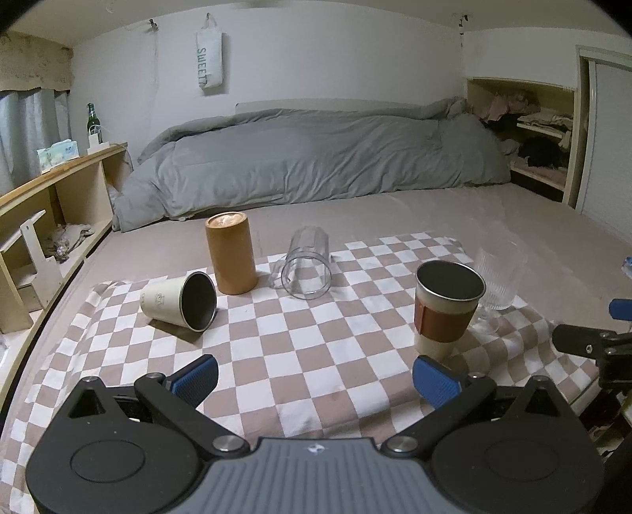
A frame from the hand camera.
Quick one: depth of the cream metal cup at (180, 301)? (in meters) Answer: 0.354 meters
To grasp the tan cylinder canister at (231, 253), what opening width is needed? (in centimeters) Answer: 6.8 centimeters
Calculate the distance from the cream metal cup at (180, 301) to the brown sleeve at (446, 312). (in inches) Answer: 12.6 inches
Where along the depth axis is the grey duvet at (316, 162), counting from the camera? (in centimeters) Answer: 108.6 centimeters
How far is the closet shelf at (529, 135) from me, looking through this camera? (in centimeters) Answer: 129.9 centimeters
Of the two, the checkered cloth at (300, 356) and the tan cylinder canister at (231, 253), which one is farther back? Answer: the tan cylinder canister
